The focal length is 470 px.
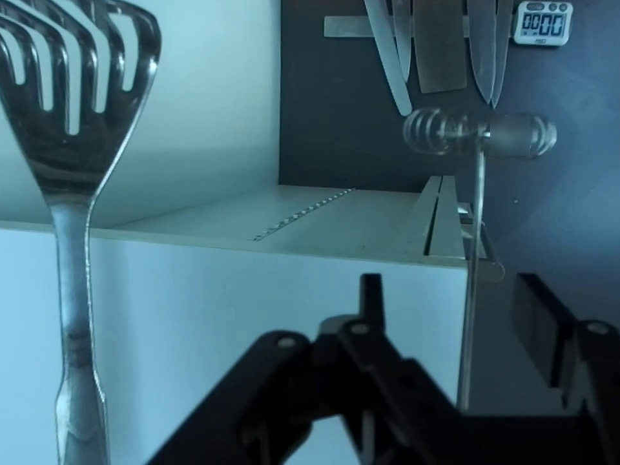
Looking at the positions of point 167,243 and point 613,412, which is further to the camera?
point 167,243

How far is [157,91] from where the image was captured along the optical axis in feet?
1.694

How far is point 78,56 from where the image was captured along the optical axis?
7.68 inches

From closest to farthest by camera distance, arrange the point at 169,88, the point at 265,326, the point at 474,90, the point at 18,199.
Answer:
the point at 265,326, the point at 18,199, the point at 169,88, the point at 474,90

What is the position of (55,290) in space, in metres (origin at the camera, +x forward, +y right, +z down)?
(0.286, -0.145, 0.034)

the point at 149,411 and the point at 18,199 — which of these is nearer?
the point at 149,411

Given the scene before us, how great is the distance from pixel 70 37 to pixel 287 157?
68.3 centimetres

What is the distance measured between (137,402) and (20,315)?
86 mm

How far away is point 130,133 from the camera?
7.97 inches

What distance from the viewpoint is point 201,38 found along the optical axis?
1.936 feet

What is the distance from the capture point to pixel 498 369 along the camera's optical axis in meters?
0.836

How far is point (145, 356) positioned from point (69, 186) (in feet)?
0.393

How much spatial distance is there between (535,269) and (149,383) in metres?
0.722

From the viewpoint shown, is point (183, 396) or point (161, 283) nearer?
point (183, 396)

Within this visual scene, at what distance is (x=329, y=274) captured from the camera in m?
0.241

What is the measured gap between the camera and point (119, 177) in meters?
0.471

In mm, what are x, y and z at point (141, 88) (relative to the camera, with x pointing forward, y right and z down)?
(200, -68, -58)

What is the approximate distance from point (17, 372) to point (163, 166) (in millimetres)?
281

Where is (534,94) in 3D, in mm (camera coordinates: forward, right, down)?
(753, 370, -228)

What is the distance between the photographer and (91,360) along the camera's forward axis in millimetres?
208

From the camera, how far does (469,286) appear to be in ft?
0.744

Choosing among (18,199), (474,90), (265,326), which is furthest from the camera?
(474,90)

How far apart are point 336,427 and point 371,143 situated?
0.766 m
